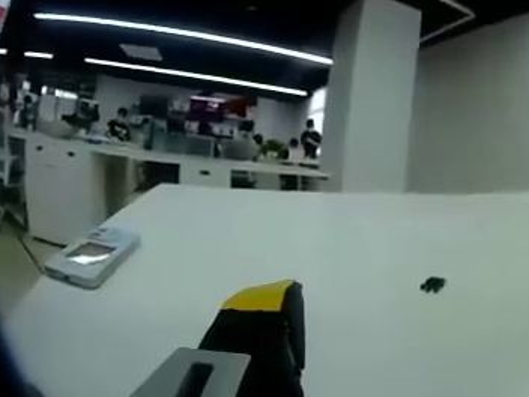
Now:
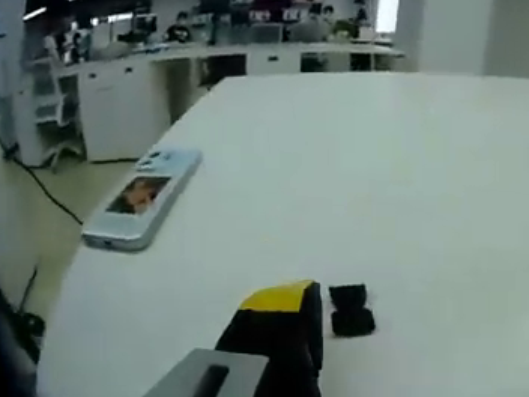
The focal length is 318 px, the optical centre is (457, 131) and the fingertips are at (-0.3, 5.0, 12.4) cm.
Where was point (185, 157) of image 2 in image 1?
[128, 236]
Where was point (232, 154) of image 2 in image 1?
[169, 242]
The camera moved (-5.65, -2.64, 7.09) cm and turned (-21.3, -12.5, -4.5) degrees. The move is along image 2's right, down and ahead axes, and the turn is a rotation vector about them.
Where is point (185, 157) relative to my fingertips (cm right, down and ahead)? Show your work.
Match in image 1: (128, 236)
Lens distortion: too large to triangulate
Estimated depth ≈ 20.8 cm
Right of the camera ≈ -24.5 cm
Down from the camera ≈ 2.3 cm
From the fingertips = (right, down, depth) − fingertips = (-24.5, 2.3, 20.8) − (-0.3, 5.0, 12.4) = (-24.2, -2.7, 8.4) cm
Would closing now pinch that exact spot? no
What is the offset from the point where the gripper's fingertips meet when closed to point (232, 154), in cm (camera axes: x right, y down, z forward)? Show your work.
Match in image 1: (169, 242)
Lens distortion: too large to triangulate
Estimated depth ≈ 25.2 cm
Right of the camera ≈ -21.9 cm
Down from the camera ≈ 2.2 cm
From the fingertips = (right, down, depth) − fingertips = (-21.9, 2.2, 25.2) − (-0.3, 5.0, 12.4) = (-21.6, -2.8, 12.8) cm
Would closing now pinch that exact spot? no
